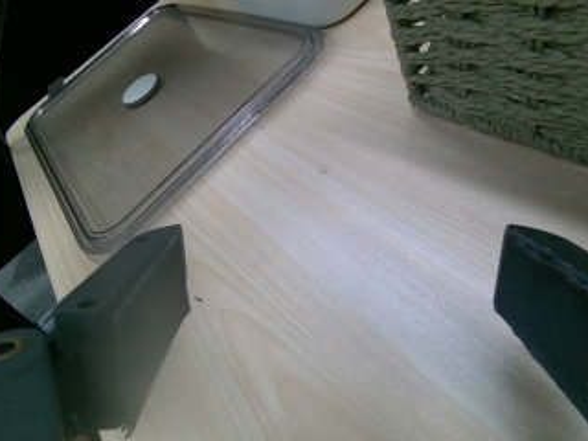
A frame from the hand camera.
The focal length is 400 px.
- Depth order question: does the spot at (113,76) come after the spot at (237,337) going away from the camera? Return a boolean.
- True
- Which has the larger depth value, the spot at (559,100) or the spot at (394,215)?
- The spot at (394,215)
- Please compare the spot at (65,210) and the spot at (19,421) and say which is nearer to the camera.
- The spot at (19,421)
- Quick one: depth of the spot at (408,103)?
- 196 millimetres
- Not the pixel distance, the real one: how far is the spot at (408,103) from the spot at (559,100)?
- 77 millimetres
